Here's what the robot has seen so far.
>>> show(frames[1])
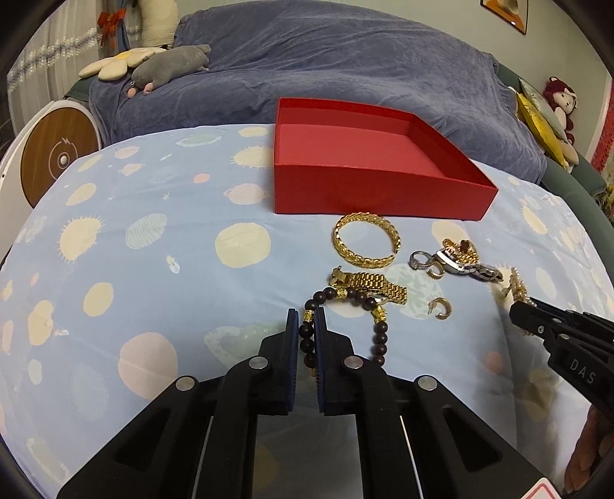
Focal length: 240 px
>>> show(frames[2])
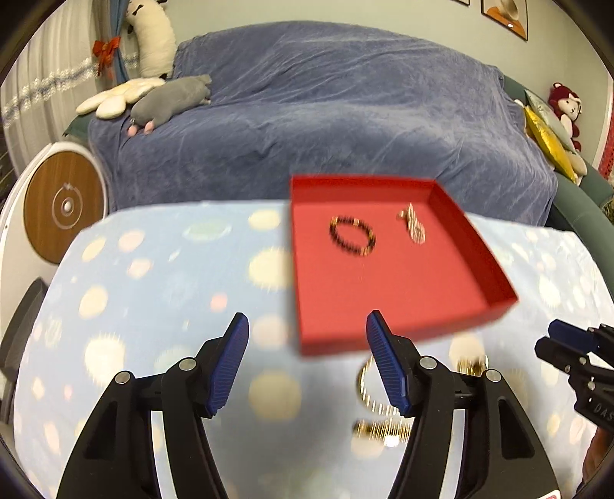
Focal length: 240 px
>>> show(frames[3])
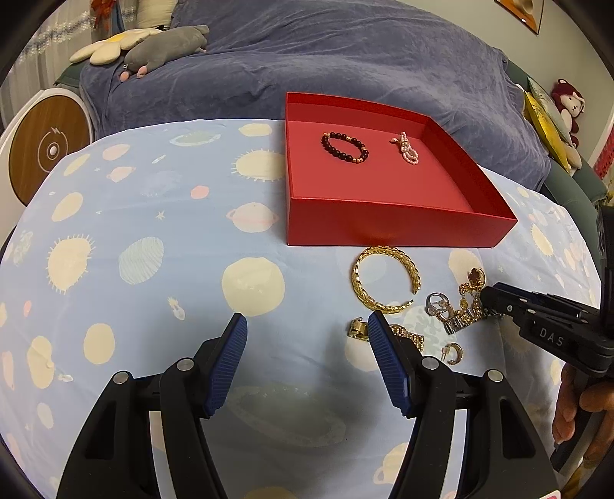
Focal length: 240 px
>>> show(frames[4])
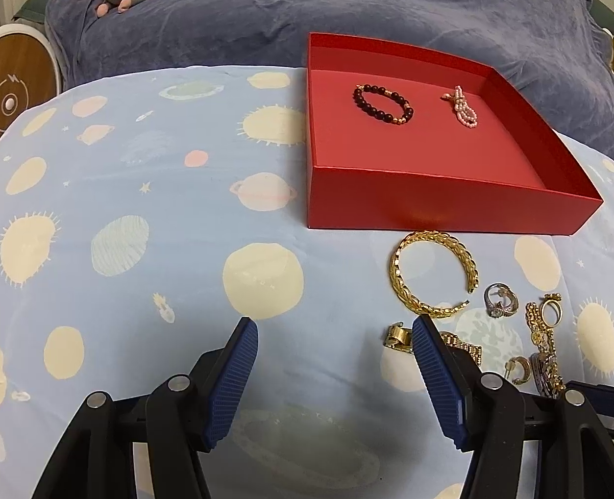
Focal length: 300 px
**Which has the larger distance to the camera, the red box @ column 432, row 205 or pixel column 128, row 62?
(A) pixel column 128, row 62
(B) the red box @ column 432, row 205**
(A) pixel column 128, row 62

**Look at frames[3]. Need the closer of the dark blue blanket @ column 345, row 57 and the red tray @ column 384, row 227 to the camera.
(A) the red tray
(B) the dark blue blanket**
(A) the red tray

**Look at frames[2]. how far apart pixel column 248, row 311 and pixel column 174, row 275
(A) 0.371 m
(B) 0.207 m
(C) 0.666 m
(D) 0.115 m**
(D) 0.115 m

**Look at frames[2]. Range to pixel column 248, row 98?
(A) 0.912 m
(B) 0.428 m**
(A) 0.912 m

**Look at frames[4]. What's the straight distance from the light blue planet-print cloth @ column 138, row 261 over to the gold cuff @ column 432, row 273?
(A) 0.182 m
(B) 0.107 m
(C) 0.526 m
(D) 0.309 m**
(A) 0.182 m

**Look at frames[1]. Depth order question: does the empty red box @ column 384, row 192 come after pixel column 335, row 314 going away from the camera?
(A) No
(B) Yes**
(B) Yes

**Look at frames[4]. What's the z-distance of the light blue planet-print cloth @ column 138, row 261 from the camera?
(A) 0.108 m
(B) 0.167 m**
(B) 0.167 m

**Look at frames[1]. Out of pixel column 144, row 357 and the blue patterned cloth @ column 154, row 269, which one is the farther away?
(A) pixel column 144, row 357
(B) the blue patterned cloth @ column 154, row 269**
(B) the blue patterned cloth @ column 154, row 269

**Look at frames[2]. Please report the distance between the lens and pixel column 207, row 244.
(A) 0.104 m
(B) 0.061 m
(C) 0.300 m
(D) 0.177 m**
(C) 0.300 m

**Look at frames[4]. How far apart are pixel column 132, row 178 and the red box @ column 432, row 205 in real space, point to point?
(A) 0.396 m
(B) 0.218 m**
(B) 0.218 m

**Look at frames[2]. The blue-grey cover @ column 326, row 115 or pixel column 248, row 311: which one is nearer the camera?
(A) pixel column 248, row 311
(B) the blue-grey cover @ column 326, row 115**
(A) pixel column 248, row 311

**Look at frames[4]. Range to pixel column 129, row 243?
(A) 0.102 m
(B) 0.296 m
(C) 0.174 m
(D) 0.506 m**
(C) 0.174 m

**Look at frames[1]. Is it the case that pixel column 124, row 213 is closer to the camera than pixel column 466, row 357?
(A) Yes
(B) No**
(B) No

